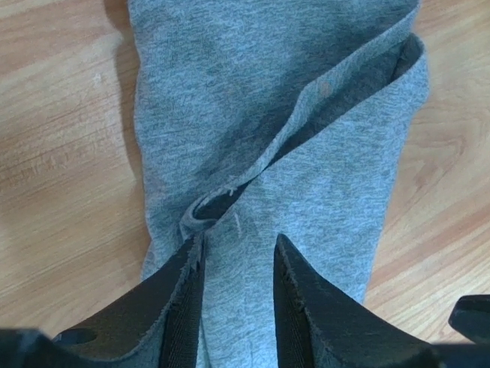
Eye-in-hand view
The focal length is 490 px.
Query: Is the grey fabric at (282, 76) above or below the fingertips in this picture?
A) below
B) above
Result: B
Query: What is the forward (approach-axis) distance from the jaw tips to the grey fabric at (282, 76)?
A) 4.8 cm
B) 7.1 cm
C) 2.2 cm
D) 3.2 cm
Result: A
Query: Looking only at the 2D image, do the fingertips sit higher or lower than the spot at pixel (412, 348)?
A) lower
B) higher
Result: B
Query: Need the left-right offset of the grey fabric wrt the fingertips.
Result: 1.4 cm right.
